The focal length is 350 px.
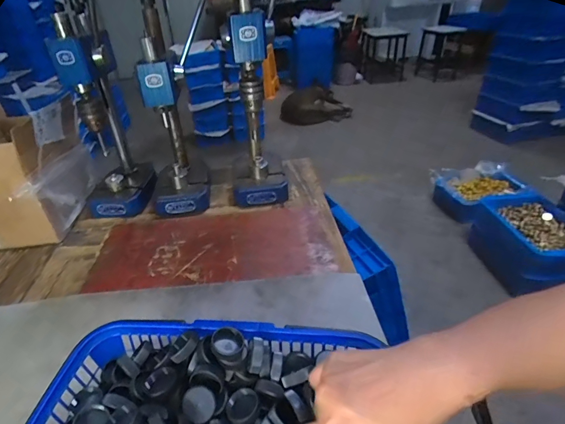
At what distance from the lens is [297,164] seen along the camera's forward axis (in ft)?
3.127

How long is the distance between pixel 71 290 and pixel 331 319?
439 mm

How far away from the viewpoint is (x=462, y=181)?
159.2 cm

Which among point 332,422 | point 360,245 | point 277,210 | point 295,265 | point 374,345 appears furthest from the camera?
point 360,245

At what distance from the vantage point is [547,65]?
1.761 meters

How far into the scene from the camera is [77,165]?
2.611 ft

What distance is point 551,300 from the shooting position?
0.330 meters

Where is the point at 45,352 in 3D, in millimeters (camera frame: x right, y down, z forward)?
(-323, 191, 452)

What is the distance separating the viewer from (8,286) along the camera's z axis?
0.605 metres

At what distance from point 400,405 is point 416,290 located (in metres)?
1.148

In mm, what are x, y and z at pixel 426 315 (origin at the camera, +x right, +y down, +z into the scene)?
(490, 357, 1265)

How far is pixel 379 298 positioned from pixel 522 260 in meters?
0.770

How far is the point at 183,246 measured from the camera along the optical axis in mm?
644

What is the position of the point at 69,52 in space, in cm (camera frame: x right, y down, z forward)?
(-38.1, -28.4, 59.5)

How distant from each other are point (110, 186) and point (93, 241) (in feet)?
0.437

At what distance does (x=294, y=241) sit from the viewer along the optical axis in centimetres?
66.3

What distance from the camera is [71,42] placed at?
588 millimetres

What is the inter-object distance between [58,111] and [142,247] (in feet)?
1.172

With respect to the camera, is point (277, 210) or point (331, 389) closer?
point (331, 389)

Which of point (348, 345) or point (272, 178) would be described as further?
point (272, 178)

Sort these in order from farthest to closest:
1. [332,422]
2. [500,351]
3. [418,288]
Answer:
[418,288], [500,351], [332,422]

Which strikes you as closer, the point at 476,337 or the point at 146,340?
the point at 476,337

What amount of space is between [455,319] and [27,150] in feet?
4.375
